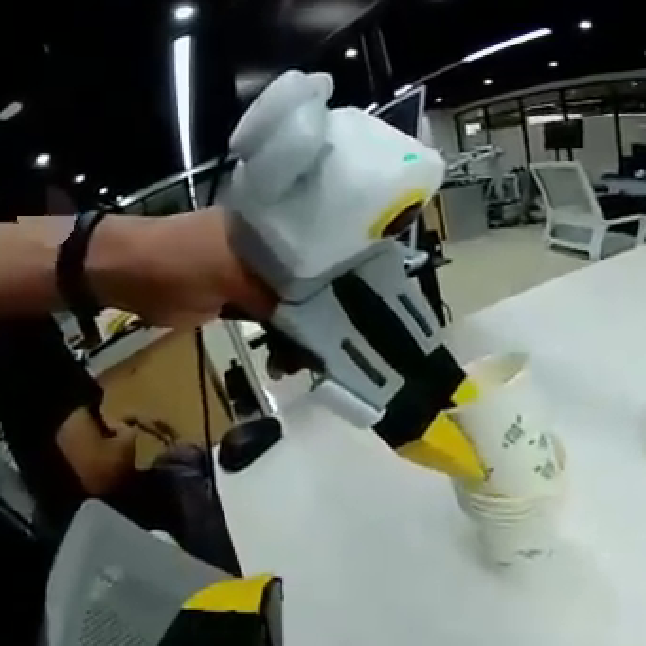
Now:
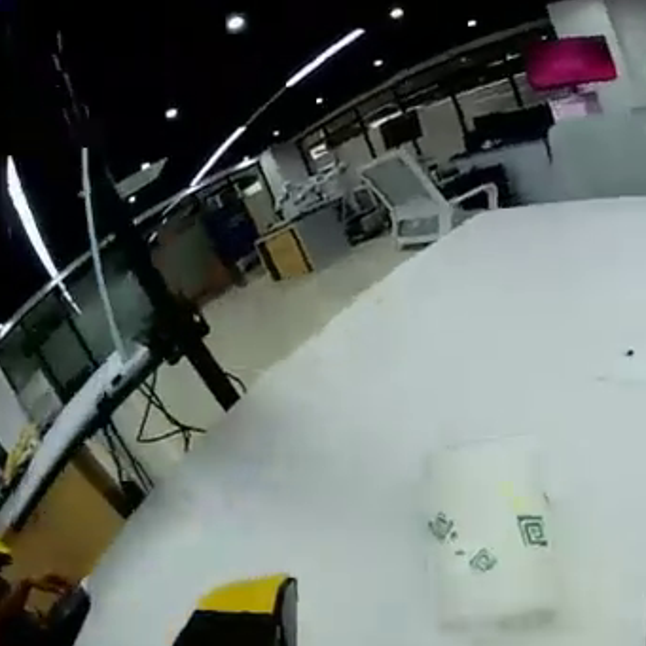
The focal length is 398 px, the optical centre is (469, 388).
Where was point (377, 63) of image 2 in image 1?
[553, 64]
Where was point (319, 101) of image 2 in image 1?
[487, 82]
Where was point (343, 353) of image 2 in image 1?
[552, 314]
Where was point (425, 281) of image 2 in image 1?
[610, 284]
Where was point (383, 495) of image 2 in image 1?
[606, 403]
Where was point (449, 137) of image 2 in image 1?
[605, 154]
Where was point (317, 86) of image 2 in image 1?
[490, 68]
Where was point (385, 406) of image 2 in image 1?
[598, 356]
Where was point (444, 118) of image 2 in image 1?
[602, 134]
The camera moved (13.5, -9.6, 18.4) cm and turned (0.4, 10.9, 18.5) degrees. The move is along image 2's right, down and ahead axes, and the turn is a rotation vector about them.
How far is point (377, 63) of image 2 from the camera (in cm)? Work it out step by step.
In image 1: (553, 64)
Lens distortion: too large to triangulate
Depth by eye ≈ 378.2 cm
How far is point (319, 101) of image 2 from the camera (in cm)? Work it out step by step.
In image 1: (487, 82)
Lens distortion: too large to triangulate
Depth by eye ≈ 434.1 cm
